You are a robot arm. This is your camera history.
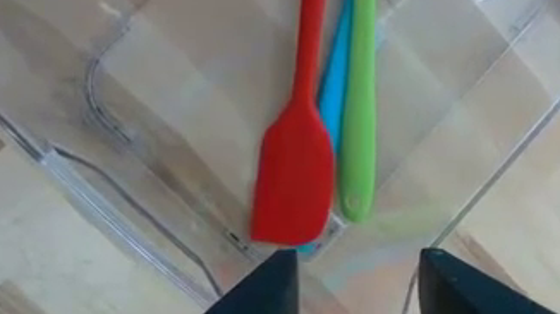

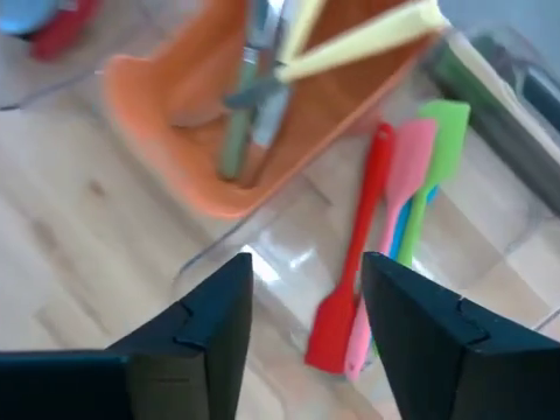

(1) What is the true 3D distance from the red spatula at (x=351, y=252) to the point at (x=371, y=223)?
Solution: 1.1 inches
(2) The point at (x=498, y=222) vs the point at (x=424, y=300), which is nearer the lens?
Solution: the point at (x=424, y=300)
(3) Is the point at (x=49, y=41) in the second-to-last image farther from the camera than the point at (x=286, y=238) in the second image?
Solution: no
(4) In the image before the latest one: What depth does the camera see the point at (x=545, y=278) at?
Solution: 11.7 inches
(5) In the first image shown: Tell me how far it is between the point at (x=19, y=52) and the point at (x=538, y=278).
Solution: 11.4 inches
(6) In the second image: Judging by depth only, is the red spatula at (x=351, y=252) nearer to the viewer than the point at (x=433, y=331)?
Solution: no
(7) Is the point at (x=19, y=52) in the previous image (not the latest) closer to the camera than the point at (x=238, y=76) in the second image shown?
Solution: yes
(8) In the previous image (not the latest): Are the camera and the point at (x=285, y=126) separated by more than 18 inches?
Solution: no
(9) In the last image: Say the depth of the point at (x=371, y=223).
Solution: 12.4 inches
